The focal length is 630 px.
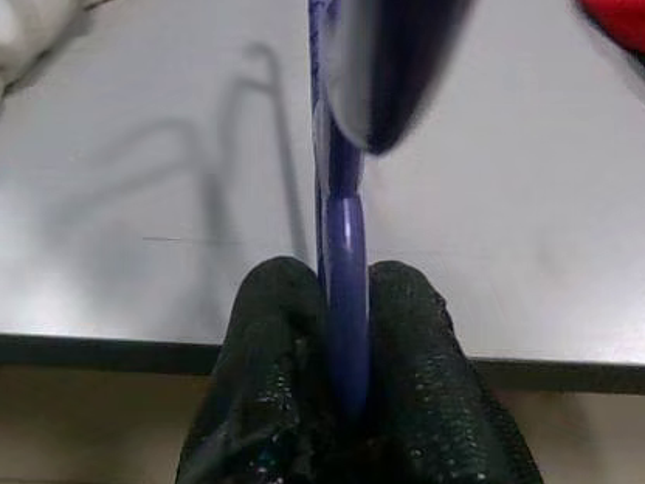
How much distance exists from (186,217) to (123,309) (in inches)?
1.49

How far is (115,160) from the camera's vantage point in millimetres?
204

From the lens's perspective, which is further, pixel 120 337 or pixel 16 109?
pixel 16 109

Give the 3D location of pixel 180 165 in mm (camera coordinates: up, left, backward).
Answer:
(26, 48, -207)

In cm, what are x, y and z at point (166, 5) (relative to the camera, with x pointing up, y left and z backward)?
(10.5, 6.9, -27.3)

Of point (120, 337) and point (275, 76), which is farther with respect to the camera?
point (275, 76)

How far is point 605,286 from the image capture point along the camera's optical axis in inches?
7.83

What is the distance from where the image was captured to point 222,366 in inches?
2.79

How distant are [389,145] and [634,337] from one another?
15.3cm

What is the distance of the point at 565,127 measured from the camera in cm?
25.3

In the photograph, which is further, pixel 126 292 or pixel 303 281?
pixel 126 292

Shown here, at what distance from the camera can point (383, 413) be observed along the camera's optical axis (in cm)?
6.6

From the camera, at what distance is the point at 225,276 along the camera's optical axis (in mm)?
180

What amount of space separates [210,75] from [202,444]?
20.2 cm

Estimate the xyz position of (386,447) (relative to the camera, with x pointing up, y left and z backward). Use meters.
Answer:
(-0.020, -0.006, -0.062)

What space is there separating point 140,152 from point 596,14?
0.248 meters

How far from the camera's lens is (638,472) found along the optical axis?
0.927 m

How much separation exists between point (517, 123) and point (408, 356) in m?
0.203

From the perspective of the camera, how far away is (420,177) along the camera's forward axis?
22.2cm

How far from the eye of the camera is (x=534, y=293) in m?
0.193

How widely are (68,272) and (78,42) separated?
0.381 ft

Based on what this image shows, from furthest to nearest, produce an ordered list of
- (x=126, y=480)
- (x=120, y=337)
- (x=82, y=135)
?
(x=126, y=480)
(x=82, y=135)
(x=120, y=337)

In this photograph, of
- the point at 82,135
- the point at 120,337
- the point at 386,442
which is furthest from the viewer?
the point at 82,135
